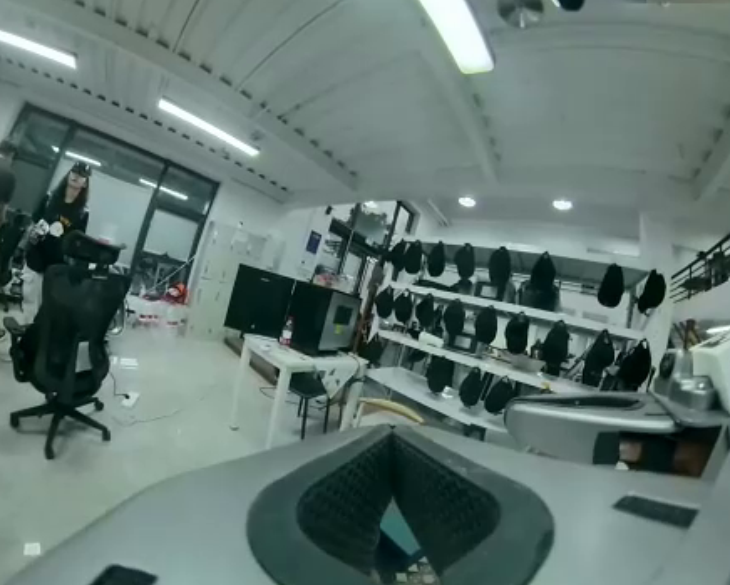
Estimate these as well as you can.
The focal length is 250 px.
distance from camera to the surface at (593, 143)? Answer: Somewhere near 138 cm.
distance from camera to the surface at (323, 349)? Answer: 167 cm, roughly.
From where this photo was taken, how far away is the surface at (195, 222)? Answer: 379 cm.
Depth ordering question: the surface at (399, 176) in front of the surface at (523, 195) relative to the camera? Answer: Nope
